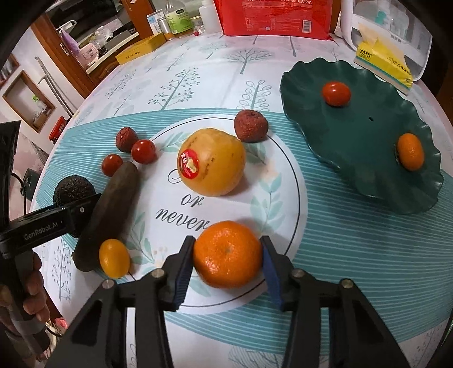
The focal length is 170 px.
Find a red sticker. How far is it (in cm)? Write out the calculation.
Position in the image: (189, 164)
Edges: (188, 149), (188, 178)
Size in pixels = 178 - 149 = 29 px
True size ≈ 1.9 cm
Depth = focal length · true size / size in pixels = 170 · 1.9 / 29 = 11.1 cm
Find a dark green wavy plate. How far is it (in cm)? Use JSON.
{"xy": [365, 147], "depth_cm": 12.9}
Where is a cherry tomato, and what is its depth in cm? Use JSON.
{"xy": [336, 93], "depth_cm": 13.7}
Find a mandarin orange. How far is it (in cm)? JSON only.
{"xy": [228, 254], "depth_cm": 9.6}
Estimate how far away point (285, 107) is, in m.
0.138
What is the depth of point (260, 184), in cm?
14.2
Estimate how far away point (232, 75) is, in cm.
21.4
